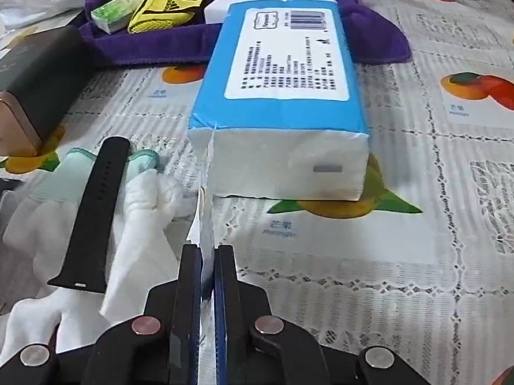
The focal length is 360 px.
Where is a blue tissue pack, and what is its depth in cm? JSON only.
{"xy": [278, 122], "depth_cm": 16.3}
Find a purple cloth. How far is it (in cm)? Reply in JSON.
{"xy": [374, 41], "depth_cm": 26.8}
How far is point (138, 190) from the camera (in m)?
0.179
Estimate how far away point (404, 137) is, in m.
0.213
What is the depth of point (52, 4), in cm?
50.7
